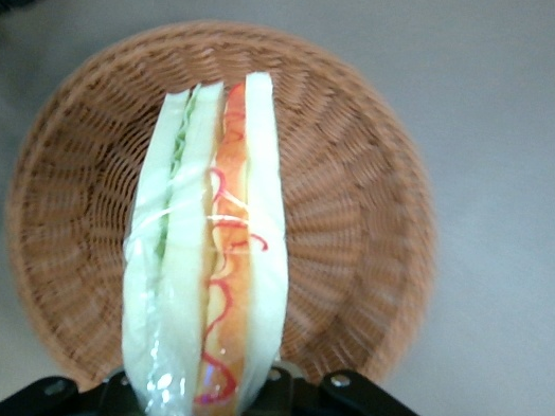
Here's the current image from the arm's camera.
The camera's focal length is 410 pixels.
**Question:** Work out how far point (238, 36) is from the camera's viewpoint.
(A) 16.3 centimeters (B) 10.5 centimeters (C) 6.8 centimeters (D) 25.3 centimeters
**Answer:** D

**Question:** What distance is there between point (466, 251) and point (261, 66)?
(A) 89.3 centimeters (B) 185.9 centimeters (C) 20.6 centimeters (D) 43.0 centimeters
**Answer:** C

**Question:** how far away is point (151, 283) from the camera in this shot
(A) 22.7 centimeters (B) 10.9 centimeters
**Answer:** B

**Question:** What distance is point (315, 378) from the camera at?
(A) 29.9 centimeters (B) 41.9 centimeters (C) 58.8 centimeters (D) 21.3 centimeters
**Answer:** A

